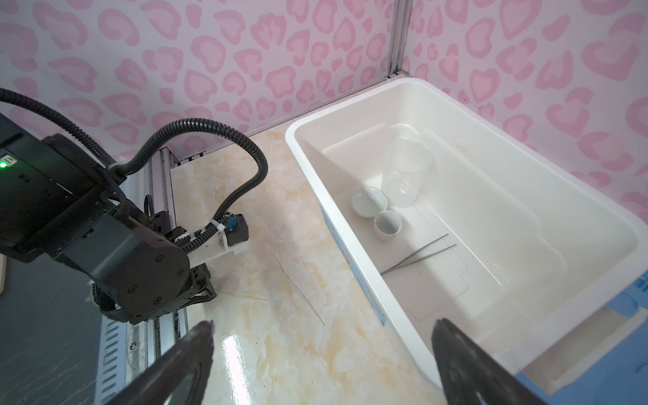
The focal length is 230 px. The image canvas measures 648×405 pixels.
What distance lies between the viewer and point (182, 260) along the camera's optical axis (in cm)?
20.5

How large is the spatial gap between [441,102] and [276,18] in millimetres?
445

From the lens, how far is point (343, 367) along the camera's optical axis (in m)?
0.303

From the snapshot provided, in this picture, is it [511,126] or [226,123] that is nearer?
[511,126]

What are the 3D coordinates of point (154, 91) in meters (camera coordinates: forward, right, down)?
(0.525, -0.388, -0.241)

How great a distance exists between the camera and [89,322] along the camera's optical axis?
1.207ft

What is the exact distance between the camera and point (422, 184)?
0.413 metres

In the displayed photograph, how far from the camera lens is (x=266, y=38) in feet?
1.820

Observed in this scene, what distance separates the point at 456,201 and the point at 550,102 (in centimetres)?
29.8

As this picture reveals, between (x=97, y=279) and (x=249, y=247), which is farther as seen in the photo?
(x=249, y=247)

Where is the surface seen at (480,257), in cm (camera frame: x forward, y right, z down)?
(35.5, 24.8, 8.1)

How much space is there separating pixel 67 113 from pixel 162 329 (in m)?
0.485

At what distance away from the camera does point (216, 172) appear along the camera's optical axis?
0.538 meters

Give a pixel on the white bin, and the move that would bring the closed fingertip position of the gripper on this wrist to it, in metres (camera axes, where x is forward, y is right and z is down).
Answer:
[365, 116], offset (0.270, 0.070, -0.180)

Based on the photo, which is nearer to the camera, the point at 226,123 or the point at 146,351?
the point at 146,351

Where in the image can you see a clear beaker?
(406, 171)

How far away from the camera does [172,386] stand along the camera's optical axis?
6.9cm

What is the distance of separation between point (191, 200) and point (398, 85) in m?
0.463

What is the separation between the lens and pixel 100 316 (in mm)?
371
